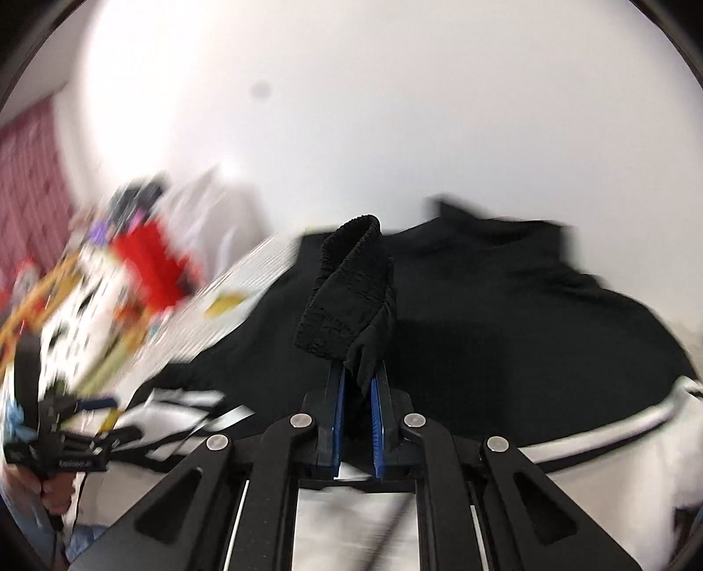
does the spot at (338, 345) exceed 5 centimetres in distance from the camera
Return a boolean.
true

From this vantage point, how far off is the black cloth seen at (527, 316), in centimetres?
about 28.1 centimetres

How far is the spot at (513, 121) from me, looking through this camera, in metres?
about 0.254 metres

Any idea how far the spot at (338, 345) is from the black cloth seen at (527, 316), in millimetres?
about 272 millimetres

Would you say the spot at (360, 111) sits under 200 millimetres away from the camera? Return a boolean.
false

